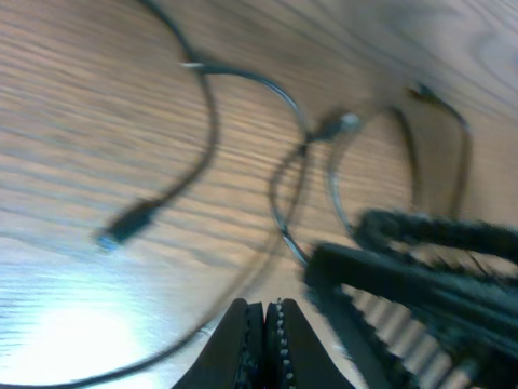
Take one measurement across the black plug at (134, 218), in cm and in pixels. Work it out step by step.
Real span ≈ 4.8 cm
Endpoints: (99, 246), (157, 202)
Span in pixels = √((157 - 99)² + (246 - 202)²) = 73 px
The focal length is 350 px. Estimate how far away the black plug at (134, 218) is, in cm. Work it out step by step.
Depth = focal length · real span / span in pixels = 350 · 4.8 / 73 = 23.0 cm
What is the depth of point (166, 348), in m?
0.26
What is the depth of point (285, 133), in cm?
29.4
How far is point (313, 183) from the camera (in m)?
0.31
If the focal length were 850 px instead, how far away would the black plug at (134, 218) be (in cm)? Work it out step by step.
Depth = focal length · real span / span in pixels = 850 · 4.8 / 73 = 55.9 cm
